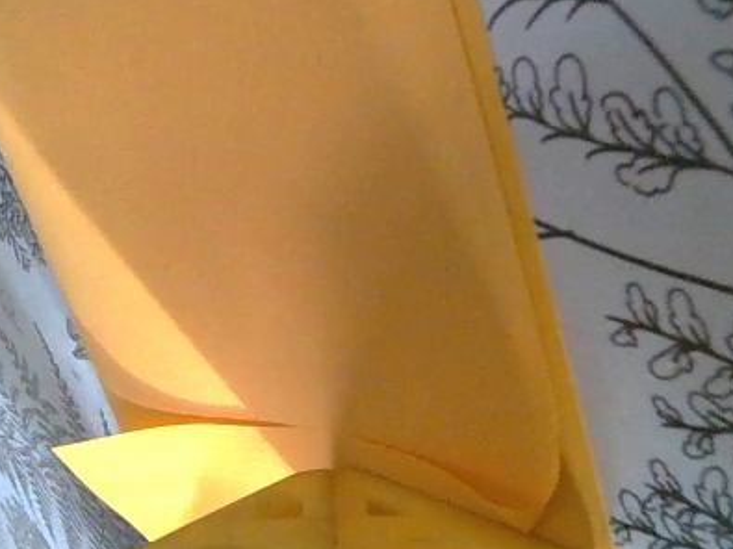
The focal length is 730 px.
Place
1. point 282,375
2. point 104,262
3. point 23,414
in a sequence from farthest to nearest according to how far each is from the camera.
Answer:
point 23,414 > point 104,262 > point 282,375

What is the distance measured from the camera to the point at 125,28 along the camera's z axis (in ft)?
0.29

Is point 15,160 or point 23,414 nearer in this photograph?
point 15,160

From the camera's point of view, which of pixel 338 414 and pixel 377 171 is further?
pixel 338 414

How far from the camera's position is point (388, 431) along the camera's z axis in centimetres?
8.3

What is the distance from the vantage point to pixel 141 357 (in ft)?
0.40

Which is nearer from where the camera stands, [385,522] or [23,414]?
[385,522]

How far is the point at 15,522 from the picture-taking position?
28.4cm

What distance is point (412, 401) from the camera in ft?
0.26

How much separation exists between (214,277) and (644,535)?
59 millimetres

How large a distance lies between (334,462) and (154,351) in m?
0.04

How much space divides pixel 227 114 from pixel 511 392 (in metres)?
0.04

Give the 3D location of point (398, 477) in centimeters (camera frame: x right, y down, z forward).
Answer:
(0.4, 2.3, 8.5)

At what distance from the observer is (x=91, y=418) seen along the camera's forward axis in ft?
0.53

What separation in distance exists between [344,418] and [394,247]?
1.06 inches

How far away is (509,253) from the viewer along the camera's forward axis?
6.2 centimetres

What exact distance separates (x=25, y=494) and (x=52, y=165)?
0.17 metres

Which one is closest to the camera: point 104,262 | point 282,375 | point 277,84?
point 277,84

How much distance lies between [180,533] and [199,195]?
0.132ft

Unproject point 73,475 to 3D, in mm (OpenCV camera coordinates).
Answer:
(-78, 54, 193)

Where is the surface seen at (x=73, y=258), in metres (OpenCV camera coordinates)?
(-0.052, -0.003, 0.127)

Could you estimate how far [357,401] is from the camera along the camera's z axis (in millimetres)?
85

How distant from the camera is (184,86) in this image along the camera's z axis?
8.4cm
